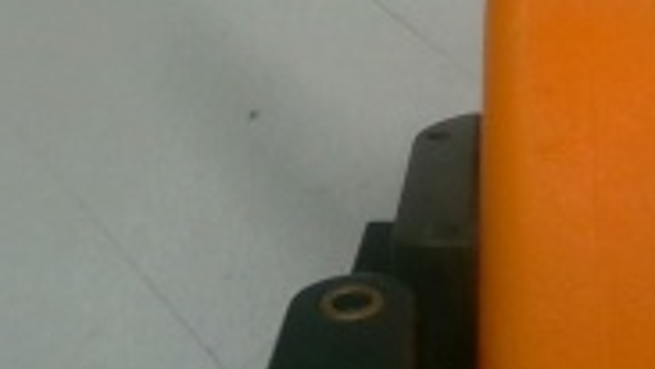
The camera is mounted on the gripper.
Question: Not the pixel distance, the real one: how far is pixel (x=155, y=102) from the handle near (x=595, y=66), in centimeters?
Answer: About 15.5 cm.

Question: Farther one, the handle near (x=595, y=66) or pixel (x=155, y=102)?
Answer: Pixel (x=155, y=102).

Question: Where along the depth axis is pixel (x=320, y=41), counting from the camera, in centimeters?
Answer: About 21.7 cm.

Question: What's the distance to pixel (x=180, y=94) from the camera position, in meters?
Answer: About 0.216 m.

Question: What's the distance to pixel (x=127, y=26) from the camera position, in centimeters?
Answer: About 23.0 cm.

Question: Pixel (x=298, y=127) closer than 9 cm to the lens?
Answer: No.

